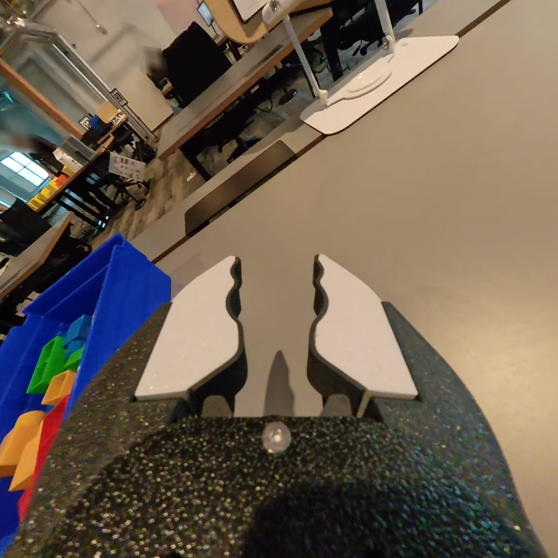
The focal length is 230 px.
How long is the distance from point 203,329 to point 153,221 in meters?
3.391

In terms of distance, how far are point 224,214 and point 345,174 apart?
0.718 ft

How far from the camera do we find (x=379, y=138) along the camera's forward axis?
0.320 m

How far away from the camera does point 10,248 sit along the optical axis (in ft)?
10.013

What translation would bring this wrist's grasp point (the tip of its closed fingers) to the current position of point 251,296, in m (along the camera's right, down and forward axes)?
(-0.033, 0.031, 0.139)

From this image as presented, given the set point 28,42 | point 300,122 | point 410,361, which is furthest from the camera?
point 28,42

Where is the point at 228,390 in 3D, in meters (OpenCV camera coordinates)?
(-0.015, 0.034, 0.072)

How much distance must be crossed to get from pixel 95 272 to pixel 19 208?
2728 millimetres

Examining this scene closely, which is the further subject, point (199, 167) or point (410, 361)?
point (199, 167)

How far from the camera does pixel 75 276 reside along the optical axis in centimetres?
35.4

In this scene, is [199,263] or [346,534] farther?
[199,263]

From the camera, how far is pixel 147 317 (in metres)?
0.291

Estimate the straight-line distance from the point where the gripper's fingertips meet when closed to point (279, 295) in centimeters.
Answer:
12.2

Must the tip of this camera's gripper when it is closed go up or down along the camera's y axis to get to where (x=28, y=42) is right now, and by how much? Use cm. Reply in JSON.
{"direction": "up", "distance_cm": 461.1}

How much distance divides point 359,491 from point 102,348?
245 millimetres

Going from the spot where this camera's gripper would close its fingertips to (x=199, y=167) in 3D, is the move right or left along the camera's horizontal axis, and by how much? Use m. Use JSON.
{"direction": "left", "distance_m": 0.616}

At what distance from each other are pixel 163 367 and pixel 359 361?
58 millimetres

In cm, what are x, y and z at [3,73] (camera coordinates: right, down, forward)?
(-493.0, -366.9, 418.3)

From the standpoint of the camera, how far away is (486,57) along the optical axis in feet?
0.978

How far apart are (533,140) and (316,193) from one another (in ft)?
0.688

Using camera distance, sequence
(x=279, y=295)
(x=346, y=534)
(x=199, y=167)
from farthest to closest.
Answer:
(x=199, y=167), (x=279, y=295), (x=346, y=534)

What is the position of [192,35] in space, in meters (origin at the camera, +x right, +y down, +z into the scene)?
(-0.861, -2.421, 2.331)

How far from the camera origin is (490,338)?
0.504 ft

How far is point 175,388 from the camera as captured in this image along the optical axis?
6.3cm

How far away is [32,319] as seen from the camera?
0.365m

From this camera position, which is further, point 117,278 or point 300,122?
point 300,122

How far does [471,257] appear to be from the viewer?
185 millimetres
